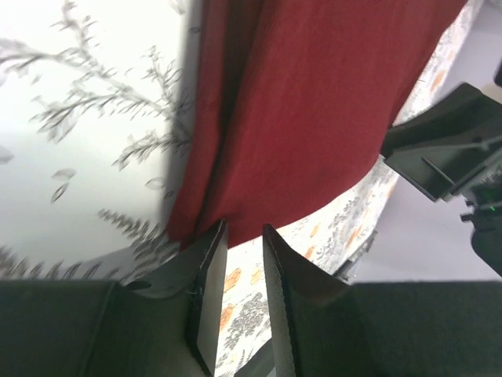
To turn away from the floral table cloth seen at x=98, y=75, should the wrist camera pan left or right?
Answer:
right
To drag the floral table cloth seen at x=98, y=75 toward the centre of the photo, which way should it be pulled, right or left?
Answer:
right
